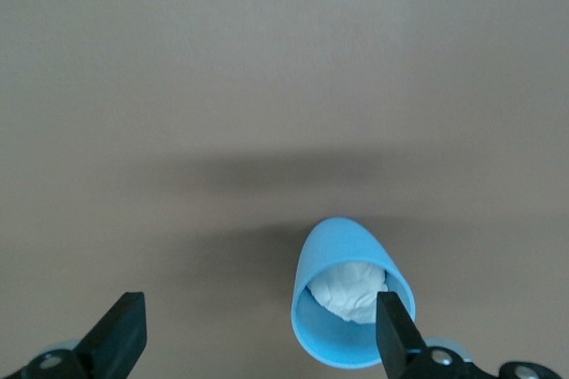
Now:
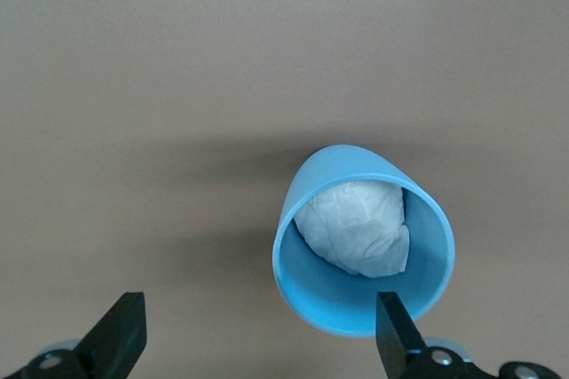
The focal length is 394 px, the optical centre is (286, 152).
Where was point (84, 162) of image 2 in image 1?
[141, 226]
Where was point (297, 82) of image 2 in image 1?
[307, 170]
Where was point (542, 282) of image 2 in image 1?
[498, 325]
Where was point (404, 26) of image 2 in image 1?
[387, 131]
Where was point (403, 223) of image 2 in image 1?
[384, 283]
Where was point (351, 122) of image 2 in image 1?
[348, 200]
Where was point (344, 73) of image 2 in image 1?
[343, 164]
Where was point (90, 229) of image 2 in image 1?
[142, 278]
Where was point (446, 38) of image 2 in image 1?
[419, 140]
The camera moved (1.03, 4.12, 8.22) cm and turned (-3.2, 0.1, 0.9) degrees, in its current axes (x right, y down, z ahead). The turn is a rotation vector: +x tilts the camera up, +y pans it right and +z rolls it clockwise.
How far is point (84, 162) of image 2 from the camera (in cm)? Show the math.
Same point in image 1: (141, 226)
Lens distortion: small
Corrected for the turn = (141, 226) rotated by (3.2, -0.1, -0.9) degrees = (143, 206)
Shift in x = 143 - 84 = 59 px
Pixels from centre = 143 - 286 = -143 px
Depth = (focal length × move right - pixels from centre × move ahead) / shift = (394 × 1.03 - (-143) × 8.22) / 59 = (405.82 - (-1175.46)) / 59 = 1581.28 / 59 = 26.8 cm
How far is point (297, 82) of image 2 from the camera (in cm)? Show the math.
Same point in image 1: (307, 170)
Lens distortion: small
Corrected for the turn = (307, 170) rotated by (3.2, -0.1, -0.9) degrees = (306, 148)
Shift in y = 148 - 82 = 66 px
Pixels from centre = 148 - 152 = -4 px
Depth = (focal length × move down - pixels from centre × move ahead) / shift = (394 × 4.12 - (-4) × 8.22) / 66 = (1623.28 - (-32.88)) / 66 = 1656.16 / 66 = 25.1 cm
